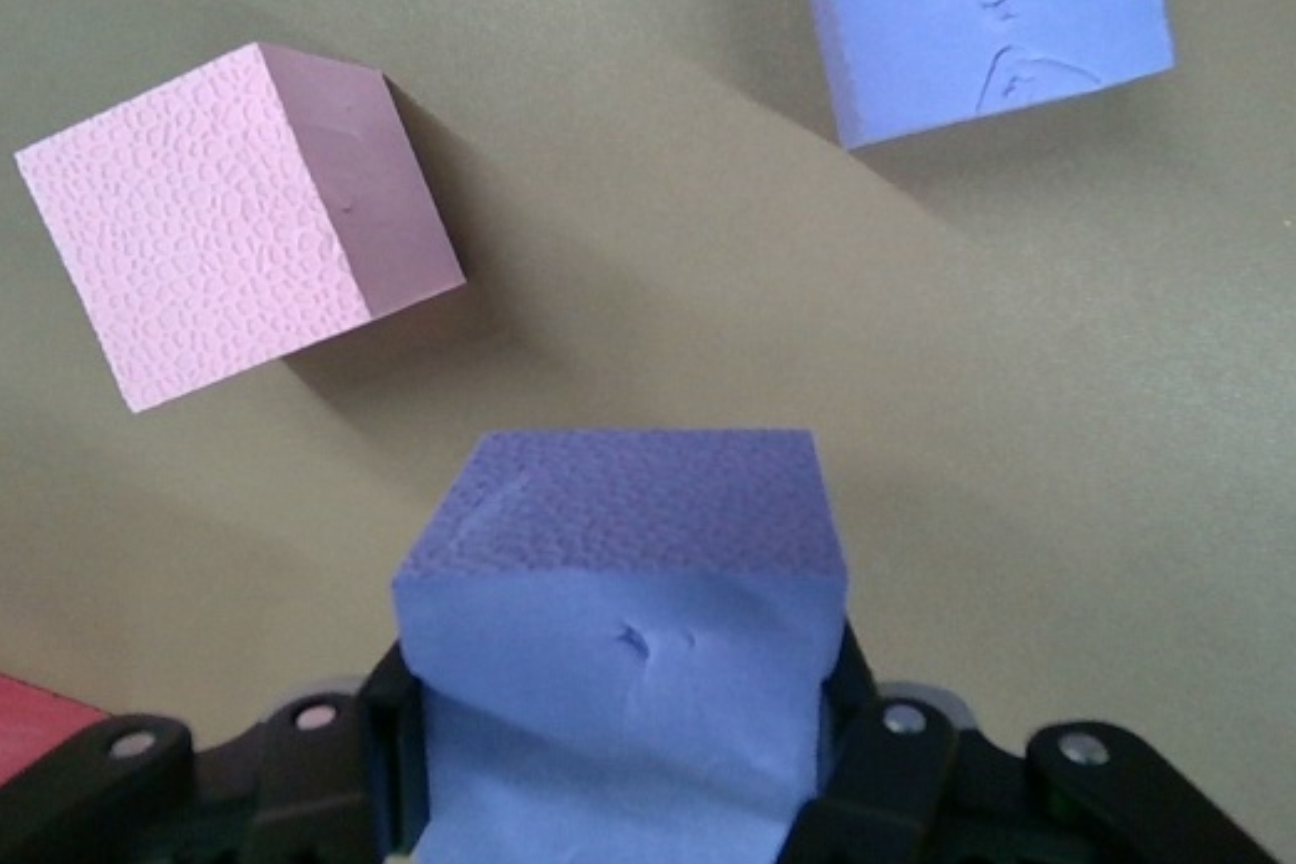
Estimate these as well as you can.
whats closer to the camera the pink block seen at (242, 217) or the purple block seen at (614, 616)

Going with the purple block.

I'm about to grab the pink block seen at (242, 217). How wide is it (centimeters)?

Approximately 8.3 centimeters.

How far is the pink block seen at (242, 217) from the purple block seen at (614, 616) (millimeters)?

They're about 124 millimeters apart.

